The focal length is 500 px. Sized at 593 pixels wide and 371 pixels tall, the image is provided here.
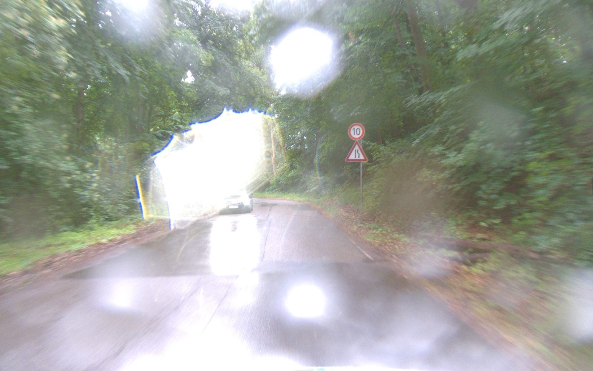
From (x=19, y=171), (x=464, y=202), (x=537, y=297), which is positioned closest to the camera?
(x=537, y=297)

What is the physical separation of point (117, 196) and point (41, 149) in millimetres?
9433

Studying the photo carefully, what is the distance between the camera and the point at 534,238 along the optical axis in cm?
941

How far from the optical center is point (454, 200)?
16247mm

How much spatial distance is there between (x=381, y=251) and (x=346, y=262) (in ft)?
5.50

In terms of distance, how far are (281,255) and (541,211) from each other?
5732 mm

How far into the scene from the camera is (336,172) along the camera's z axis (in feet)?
154

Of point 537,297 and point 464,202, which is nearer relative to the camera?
point 537,297

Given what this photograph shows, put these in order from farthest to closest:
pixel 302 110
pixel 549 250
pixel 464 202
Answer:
pixel 302 110 → pixel 464 202 → pixel 549 250

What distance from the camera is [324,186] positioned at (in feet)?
173

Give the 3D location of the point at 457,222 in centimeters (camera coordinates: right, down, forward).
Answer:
(442, 108, 1408)

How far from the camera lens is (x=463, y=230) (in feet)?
44.3

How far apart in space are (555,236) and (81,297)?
809cm

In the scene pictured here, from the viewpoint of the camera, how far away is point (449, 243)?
12.9 metres

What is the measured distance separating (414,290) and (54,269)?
6779mm

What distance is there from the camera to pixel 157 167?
29771mm

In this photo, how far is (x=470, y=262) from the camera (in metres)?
10.5

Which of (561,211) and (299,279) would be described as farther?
(561,211)

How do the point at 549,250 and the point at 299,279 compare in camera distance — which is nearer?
the point at 299,279

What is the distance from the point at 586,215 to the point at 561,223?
1.97 feet

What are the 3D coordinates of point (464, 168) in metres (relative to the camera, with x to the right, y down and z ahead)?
(4.65, -0.39, 14.17)

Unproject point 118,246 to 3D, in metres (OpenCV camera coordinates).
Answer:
(-4.65, 1.56, 12.67)

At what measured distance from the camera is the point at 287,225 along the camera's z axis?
707 inches
